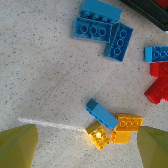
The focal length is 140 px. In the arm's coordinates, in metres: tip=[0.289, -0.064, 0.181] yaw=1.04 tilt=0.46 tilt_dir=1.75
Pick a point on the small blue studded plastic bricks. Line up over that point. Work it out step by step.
Small blue studded plastic bricks: pixel (99, 24)
Where the gripper would land: (54, 84)
Gap right in the image ≈ 0.078 m
Gap up in the image ≈ 0.102 m
Image right, in the arm's axes = (cos(yaw), sin(yaw)) = (cos(1.04), sin(1.04)) = (0.506, 0.862)
Image up, in the arm's axes = (-sin(yaw), cos(yaw)) = (-0.862, 0.506)
Move = gap right * image right + gap up * image up = 0.078 * (0.506, 0.862) + 0.102 * (-0.862, 0.506) = (-0.048, 0.119) m
New position = tip + move = (0.289, -0.064) + (-0.048, 0.119) = (0.241, 0.055) m
Length of the move = sqrt((-0.048)^2 + 0.119^2) = 0.128 m
Lined up already (within 0.02 m)? 0.128 >= 0.02, so no
